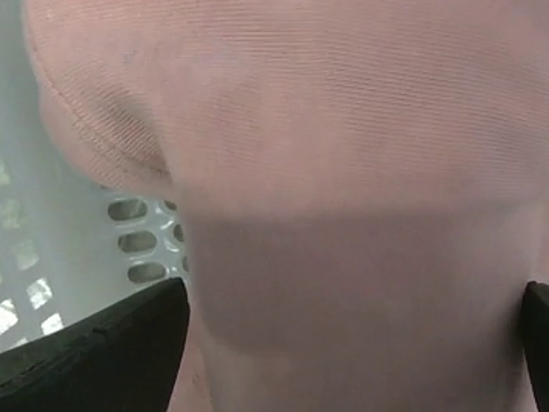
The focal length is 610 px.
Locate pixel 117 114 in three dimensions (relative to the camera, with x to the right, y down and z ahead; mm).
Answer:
(-29, -17, 122)

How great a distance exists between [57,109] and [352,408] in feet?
0.28

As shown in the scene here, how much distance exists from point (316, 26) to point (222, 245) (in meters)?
0.04

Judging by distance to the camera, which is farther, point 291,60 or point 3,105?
point 3,105

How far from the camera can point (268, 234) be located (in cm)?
11.5

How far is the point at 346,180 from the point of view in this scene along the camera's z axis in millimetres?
111

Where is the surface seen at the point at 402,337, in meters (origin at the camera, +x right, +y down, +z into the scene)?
(0.026, 0.027, 0.121)

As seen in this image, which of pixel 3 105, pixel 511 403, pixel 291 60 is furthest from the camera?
pixel 3 105

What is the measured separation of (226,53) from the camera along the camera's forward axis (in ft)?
0.36

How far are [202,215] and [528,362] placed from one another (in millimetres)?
81

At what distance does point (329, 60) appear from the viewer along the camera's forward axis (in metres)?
0.11

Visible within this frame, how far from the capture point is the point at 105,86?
11.9 centimetres

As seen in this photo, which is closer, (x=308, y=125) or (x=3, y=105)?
(x=308, y=125)

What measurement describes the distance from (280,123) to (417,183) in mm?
27

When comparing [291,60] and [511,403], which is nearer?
[291,60]

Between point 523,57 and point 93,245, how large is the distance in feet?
0.43

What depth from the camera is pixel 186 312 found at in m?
0.15

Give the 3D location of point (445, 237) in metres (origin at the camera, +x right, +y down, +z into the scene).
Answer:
(0.033, 0.006, 0.114)

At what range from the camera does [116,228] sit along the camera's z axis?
0.18m

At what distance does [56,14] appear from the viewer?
0.12 m

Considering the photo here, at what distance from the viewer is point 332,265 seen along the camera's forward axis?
0.12 meters

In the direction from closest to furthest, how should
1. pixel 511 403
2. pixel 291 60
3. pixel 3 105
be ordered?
pixel 291 60, pixel 511 403, pixel 3 105
